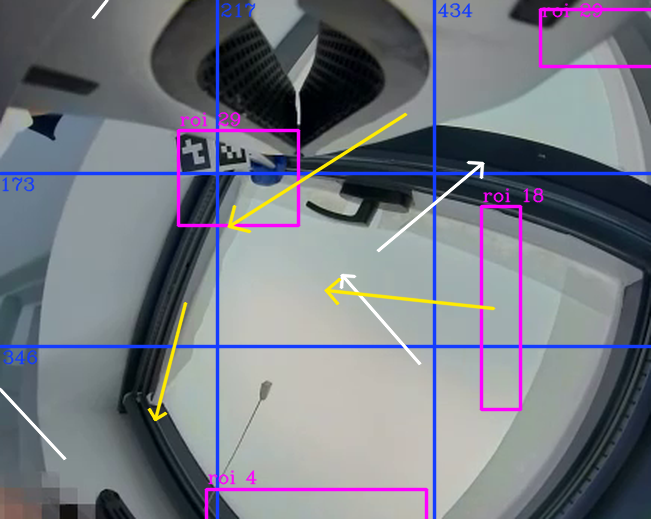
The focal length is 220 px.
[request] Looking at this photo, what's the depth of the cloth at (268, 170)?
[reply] Around 41.1 cm
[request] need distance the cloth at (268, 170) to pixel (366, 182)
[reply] Around 19.5 cm
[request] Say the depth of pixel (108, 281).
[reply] Around 40.1 cm
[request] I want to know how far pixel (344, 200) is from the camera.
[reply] Around 40.7 cm
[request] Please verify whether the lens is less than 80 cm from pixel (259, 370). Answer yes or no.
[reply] Yes
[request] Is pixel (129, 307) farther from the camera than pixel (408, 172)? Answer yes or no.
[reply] Yes
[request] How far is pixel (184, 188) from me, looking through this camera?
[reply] Around 49.5 cm
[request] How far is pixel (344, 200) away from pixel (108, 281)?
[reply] Around 57.7 cm
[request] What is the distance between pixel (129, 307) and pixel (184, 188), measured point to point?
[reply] Around 35.0 cm
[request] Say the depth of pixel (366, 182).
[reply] Around 33.9 cm
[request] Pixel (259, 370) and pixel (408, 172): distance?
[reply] Around 42.0 cm
